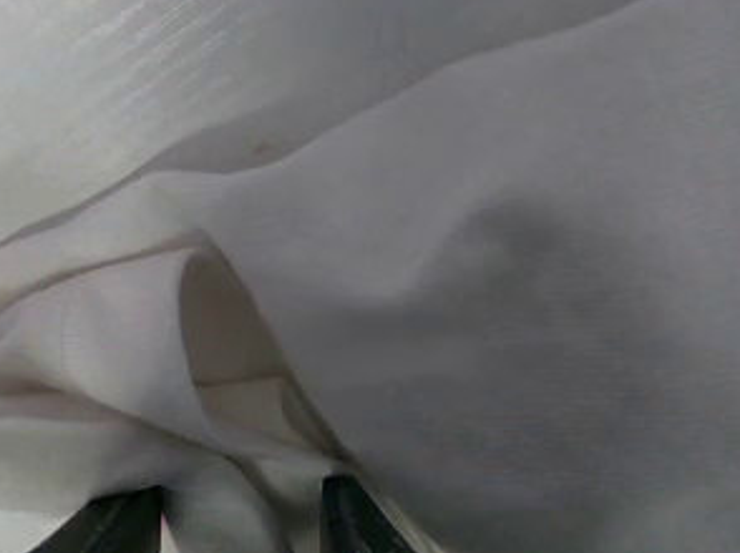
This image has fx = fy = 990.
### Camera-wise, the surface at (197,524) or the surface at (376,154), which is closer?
the surface at (376,154)

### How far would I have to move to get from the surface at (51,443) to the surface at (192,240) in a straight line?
36 millimeters

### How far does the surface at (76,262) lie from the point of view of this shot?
129 millimeters

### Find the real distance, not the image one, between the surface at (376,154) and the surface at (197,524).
65 millimeters

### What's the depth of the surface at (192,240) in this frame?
126 millimeters

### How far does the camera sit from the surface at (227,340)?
135 millimeters

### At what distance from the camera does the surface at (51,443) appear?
133 millimeters

